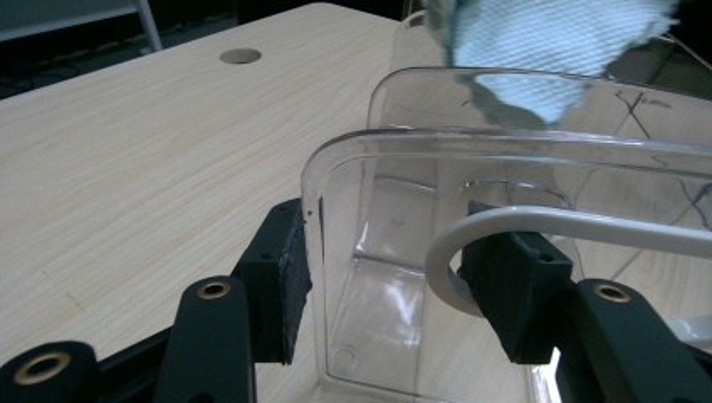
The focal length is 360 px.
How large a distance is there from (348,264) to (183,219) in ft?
0.39

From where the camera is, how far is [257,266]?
0.231 feet

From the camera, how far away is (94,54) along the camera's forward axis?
1.92 m

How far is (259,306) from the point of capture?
2.85 inches

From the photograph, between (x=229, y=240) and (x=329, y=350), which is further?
(x=229, y=240)

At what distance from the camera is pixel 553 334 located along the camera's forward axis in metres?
0.07

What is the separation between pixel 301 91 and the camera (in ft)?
1.26

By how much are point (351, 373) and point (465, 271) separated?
11.0 centimetres

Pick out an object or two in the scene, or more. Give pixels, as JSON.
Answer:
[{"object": "rounded end wall", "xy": [504, 143]}]

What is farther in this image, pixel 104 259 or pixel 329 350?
pixel 104 259

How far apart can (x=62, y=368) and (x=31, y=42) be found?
2398mm

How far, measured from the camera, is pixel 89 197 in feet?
0.85

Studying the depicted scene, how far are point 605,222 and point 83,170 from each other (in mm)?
333

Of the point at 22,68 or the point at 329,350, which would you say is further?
the point at 22,68

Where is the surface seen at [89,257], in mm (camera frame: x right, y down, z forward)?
(-162, 35, 221)

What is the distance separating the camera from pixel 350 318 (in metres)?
0.20

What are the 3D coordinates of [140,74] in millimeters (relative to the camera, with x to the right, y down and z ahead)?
(-237, -139, 399)

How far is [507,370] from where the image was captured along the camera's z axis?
0.18 metres
